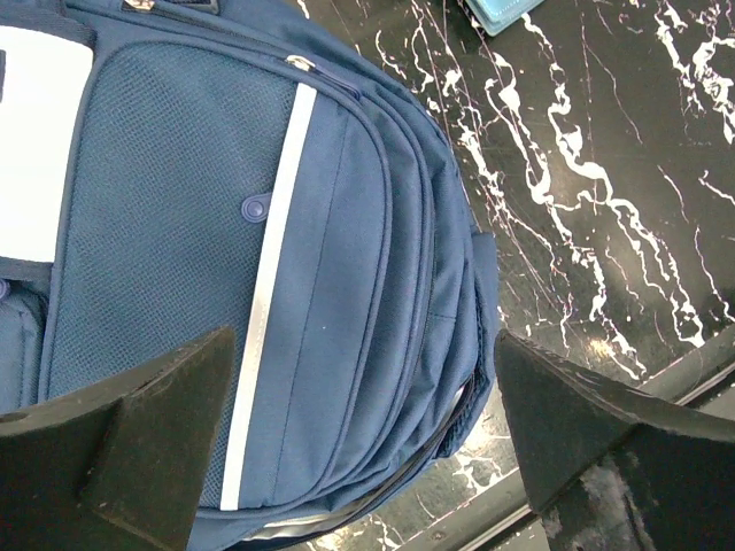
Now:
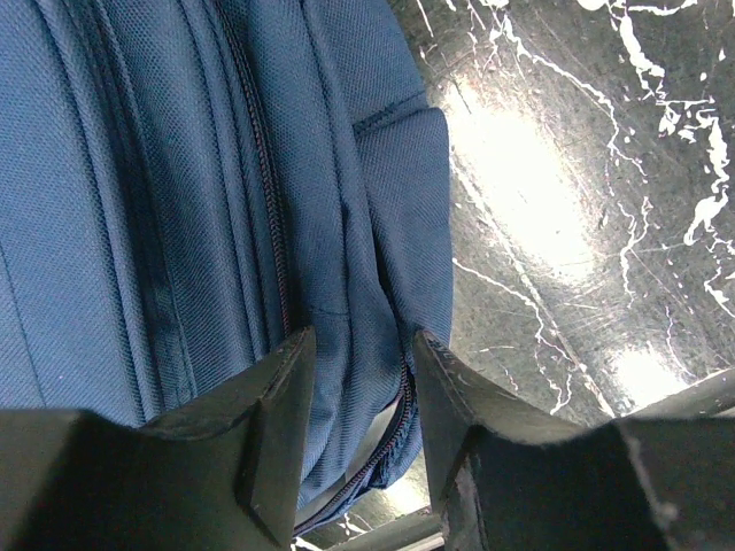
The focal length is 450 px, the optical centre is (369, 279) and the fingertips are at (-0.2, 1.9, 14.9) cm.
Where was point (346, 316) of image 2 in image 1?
[454, 318]
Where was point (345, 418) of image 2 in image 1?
[440, 391]
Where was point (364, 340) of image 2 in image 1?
[461, 332]
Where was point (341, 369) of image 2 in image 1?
[444, 353]
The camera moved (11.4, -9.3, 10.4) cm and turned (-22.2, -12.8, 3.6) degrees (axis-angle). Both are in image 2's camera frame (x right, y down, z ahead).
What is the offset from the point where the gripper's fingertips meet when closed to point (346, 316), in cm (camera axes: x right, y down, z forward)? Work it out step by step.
Same point in image 1: (454, 318)
Lens distortion: small
Without the rotation = (454, 318) rotated by (22.2, 12.8, -3.6) degrees = (569, 125)
Shift in x = 569 - 346 = 223 px
Pixels from centre = 569 - 369 = 200 px
Depth = (focal length · move right - pixels from centre · move ahead) / shift = (450 · 11.4 - 200 · 10.4) / 223 = (5130 - 2080) / 223 = 3050 / 223 = 13.7 cm
Right of the camera = (x - centre x) · depth / focal length = (346 - 369) · 13.7 / 450 = -0.7 cm
Down from the camera = (y - centre y) · depth / focal length = (316 - 279) · 13.7 / 450 = 1.1 cm
From the fingertips = (right, down, depth) - fingertips = (-0.7, 1.1, 13.7) - (-0.2, 1.9, 14.9) = (-0.5, -0.8, -1.2) cm
Would the fingertips close on that exact spot? maybe
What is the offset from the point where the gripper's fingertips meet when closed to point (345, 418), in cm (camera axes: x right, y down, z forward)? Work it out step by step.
Same point in image 1: (440, 391)
Lens distortion: small
Without the rotation = (440, 391) rotated by (22.2, 12.8, -3.6) degrees = (549, 207)
Shift in y = 207 - 418 = -211 px
Pixels from centre = 207 - 279 = -72 px
Depth = (focal length · move down - pixels from centre · move ahead) / shift = (450 · (-9.3) - (-72) · 10.4) / (-211) = (-4185 - (-748.8)) / (-211) = -3436.2 / (-211) = 16.3 cm
Right of the camera = (x - centre x) · depth / focal length = (345 - 369) · 16.3 / 450 = -0.9 cm
Down from the camera = (y - centre y) · depth / focal length = (418 - 279) · 16.3 / 450 = 5.0 cm
From the fingertips = (right, down, depth) - fingertips = (-0.9, 5.0, 16.3) - (-0.2, 1.9, 14.9) = (-0.7, 3.1, 1.4) cm
Would the fingertips close on that exact spot? no
